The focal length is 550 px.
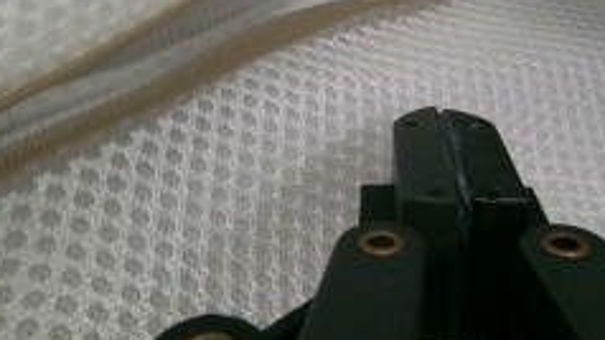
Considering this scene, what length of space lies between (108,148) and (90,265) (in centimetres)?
1.9

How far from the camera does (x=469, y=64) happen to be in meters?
0.121

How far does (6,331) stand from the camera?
87mm

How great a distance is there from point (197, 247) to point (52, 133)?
1.28 inches

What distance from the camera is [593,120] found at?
116 millimetres

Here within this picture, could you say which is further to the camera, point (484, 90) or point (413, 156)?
point (484, 90)

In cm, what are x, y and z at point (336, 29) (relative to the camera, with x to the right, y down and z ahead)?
(0.8, -3.1, 12.1)

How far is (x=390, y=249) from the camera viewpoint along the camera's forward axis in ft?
0.228

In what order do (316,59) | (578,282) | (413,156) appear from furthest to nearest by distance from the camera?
1. (316,59)
2. (413,156)
3. (578,282)

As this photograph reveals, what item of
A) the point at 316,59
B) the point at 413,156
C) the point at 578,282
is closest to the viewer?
the point at 578,282

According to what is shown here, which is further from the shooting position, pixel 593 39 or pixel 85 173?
pixel 593 39

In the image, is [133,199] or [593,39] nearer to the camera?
[133,199]

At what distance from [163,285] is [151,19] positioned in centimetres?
6.1

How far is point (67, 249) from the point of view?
9.1 cm

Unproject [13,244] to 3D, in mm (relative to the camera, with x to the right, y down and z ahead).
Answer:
(-43, 11, 90)

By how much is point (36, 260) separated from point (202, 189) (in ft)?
0.085

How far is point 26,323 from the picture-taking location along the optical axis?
0.287 ft

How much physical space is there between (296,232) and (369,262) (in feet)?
0.102

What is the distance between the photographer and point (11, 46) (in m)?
0.109

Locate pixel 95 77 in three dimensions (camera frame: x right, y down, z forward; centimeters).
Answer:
(-4.0, -1.8, 11.5)

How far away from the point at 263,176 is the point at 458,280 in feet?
0.130

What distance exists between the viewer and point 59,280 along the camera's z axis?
0.090 metres

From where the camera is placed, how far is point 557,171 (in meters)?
0.105
